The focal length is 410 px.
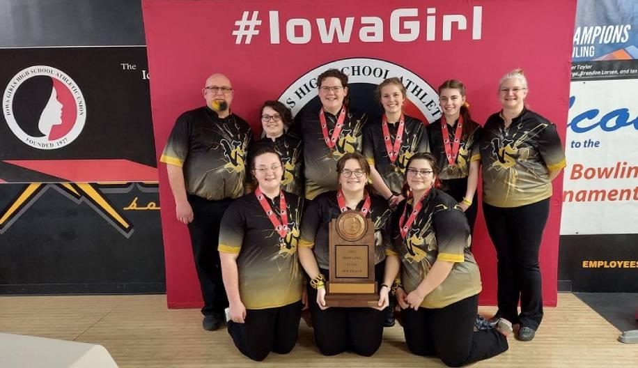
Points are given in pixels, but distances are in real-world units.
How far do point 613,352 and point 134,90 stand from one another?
12.0ft

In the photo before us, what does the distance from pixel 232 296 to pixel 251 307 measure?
128 mm

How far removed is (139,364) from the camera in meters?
2.43

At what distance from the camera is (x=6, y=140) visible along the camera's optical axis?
322 cm

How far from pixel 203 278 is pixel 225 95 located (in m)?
1.26

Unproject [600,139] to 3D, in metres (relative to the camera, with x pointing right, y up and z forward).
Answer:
(2.11, 0.33, 3.08)

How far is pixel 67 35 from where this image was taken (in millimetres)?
3105

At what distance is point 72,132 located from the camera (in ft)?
10.5

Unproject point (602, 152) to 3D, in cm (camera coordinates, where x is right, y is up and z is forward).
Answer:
(214, 23, 309)

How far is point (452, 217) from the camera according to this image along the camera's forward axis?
2143 mm

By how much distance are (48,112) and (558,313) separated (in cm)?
411

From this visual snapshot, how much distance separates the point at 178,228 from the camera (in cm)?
310

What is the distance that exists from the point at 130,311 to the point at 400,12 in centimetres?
294

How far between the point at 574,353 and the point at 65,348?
2625 millimetres

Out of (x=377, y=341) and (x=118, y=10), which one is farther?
(x=118, y=10)

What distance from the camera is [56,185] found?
10.8ft

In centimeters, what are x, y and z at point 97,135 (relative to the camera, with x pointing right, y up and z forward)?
(-173, 38, 321)

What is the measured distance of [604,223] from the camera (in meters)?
3.20

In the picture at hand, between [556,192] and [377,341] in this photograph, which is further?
[556,192]

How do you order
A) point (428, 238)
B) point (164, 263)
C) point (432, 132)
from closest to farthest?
point (428, 238) → point (432, 132) → point (164, 263)

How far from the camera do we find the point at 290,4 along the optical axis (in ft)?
9.23

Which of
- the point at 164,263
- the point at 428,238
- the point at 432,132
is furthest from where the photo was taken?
the point at 164,263
